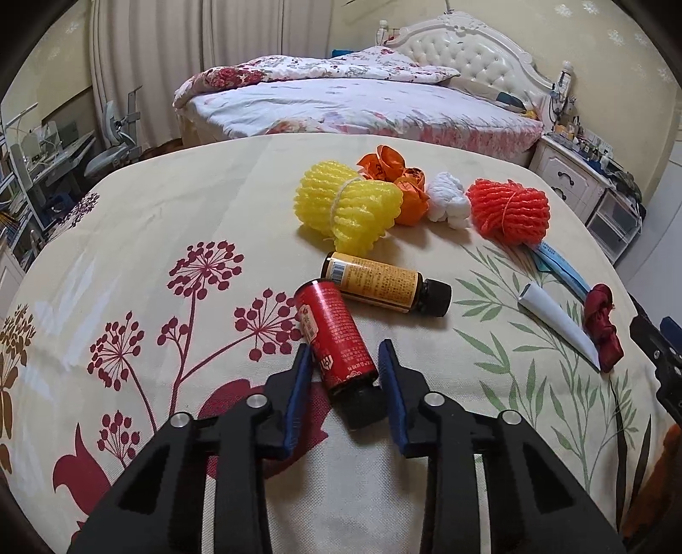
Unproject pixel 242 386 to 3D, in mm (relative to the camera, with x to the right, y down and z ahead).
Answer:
(-50, 48, 114)

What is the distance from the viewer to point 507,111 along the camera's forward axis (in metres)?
1.048

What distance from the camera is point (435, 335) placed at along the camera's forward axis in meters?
0.137

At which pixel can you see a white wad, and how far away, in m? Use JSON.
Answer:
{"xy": [447, 198], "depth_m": 0.178}

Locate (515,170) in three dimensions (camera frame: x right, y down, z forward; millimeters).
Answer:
(267, -182, 314)

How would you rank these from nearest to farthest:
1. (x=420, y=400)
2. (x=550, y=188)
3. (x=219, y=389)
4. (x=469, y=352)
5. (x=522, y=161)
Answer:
(x=420, y=400), (x=219, y=389), (x=469, y=352), (x=550, y=188), (x=522, y=161)

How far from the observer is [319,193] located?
0.517ft

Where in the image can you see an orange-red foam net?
(509, 209)

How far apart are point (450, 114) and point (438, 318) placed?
76.7cm

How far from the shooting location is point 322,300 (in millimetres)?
123

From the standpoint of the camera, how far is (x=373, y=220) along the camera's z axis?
0.459 feet

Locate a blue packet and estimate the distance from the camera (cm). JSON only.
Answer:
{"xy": [562, 268], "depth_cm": 16.9}

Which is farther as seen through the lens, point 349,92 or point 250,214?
point 349,92

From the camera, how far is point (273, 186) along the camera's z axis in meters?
0.225

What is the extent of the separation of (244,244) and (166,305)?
0.070 m

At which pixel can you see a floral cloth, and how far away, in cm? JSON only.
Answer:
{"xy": [213, 204], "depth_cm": 20.5}

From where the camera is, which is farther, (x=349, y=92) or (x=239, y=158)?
(x=349, y=92)

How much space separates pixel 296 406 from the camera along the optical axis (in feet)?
0.265

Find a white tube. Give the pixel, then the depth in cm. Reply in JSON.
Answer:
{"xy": [558, 324], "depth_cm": 13.5}

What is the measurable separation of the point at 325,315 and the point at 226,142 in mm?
328

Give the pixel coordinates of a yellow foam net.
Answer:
(345,204)

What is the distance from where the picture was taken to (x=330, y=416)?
0.356 feet

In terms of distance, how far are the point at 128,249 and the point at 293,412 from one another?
20.8cm
